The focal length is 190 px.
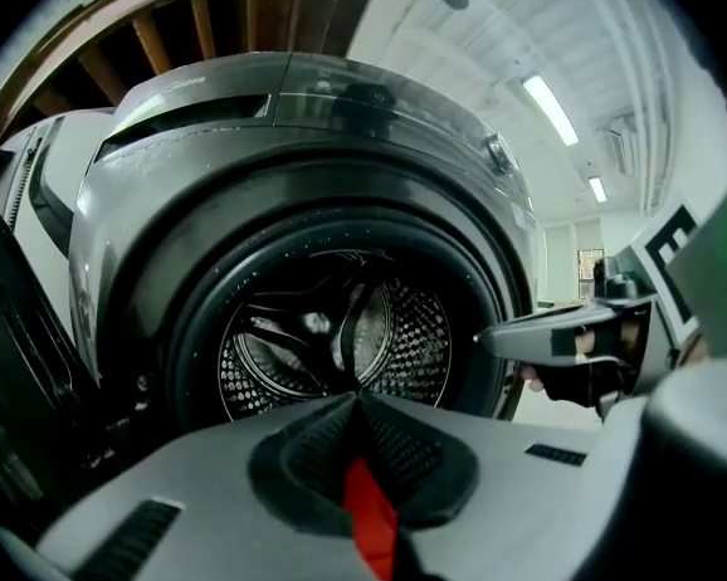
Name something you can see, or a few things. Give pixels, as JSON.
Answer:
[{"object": "drum", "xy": [328, 342]}]

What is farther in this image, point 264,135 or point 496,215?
point 496,215

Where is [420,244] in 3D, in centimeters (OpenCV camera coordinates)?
(4.7, -3.8, 15.0)

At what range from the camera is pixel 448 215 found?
0.156 metres

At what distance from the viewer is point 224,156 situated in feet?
0.295

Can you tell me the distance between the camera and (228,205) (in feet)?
0.355

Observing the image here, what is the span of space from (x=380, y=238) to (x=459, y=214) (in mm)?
84

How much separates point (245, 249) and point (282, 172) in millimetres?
61

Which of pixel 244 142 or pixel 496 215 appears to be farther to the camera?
pixel 496 215

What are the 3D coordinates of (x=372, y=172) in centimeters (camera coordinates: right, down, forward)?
(0.8, -9.2, 13.6)

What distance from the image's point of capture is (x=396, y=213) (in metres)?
0.142

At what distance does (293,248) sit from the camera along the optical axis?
123mm

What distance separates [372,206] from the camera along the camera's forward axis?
0.137 metres

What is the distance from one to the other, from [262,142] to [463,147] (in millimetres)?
199

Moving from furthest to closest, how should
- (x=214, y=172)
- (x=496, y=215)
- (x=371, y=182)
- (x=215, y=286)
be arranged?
1. (x=496, y=215)
2. (x=371, y=182)
3. (x=215, y=286)
4. (x=214, y=172)

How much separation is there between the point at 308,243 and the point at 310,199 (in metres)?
0.032

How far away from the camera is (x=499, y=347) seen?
115 mm

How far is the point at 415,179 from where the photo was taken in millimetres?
146
